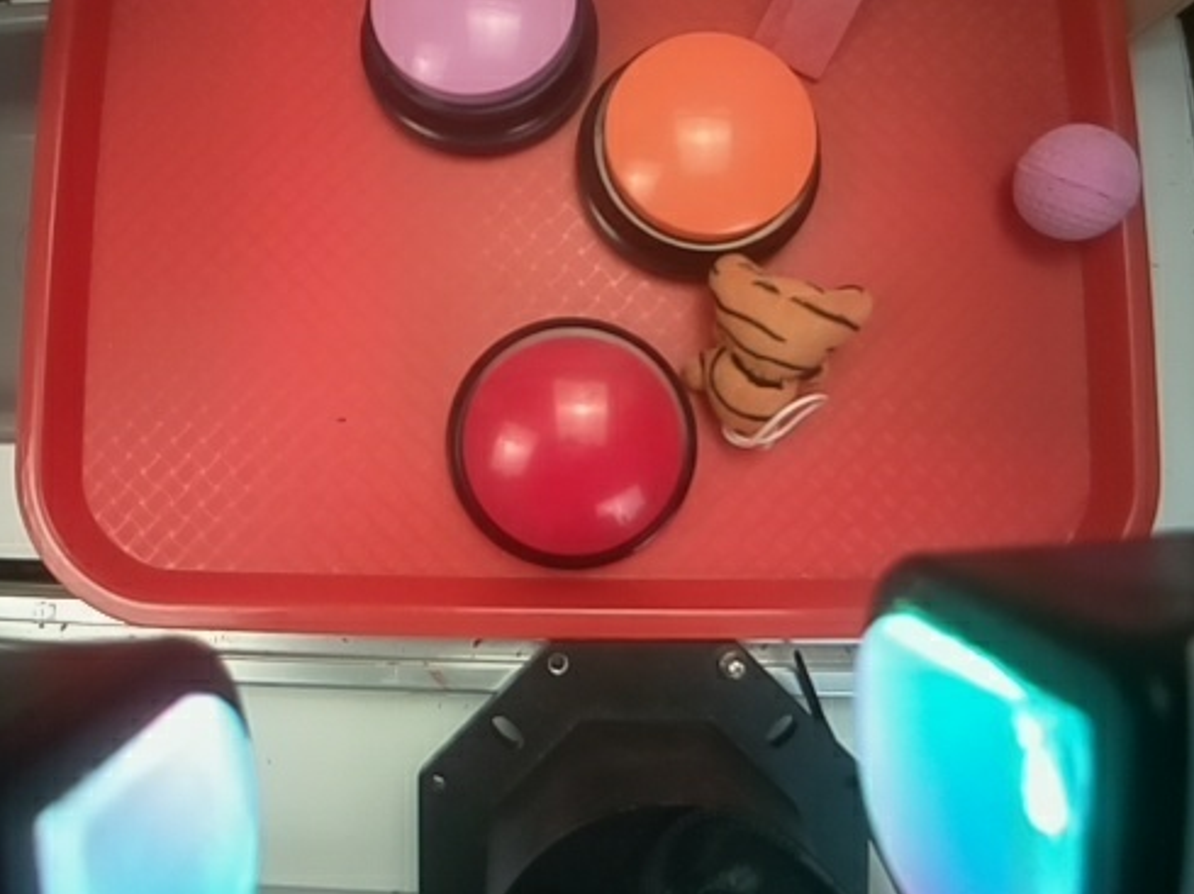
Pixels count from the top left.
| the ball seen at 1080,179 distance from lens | 0.27 m |
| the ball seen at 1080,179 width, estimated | 0.04 m |
